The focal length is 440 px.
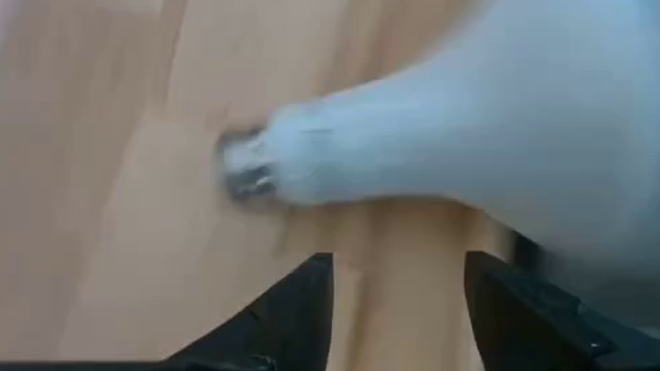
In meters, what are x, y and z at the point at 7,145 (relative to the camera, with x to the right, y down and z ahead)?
(-0.100, -0.012, 0.141)

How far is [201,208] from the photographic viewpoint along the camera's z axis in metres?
0.149

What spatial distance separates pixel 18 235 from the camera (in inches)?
5.43

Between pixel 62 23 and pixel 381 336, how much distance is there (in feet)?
0.493

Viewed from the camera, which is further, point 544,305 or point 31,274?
point 31,274

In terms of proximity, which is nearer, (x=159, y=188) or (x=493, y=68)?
(x=493, y=68)

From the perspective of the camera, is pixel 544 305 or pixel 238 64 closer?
pixel 544 305

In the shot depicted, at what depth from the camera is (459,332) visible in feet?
0.524

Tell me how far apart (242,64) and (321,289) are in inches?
3.87

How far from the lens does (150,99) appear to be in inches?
5.97

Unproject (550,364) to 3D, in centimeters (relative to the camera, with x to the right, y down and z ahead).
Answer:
(3.5, 2.8, 6.6)

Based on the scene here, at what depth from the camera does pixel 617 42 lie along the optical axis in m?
0.117

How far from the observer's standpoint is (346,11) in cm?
17.1

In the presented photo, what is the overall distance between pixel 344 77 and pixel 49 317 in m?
0.126

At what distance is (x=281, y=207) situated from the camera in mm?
151

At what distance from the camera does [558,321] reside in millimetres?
66

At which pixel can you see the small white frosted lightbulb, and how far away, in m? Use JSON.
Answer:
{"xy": [514, 126], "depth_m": 0.123}
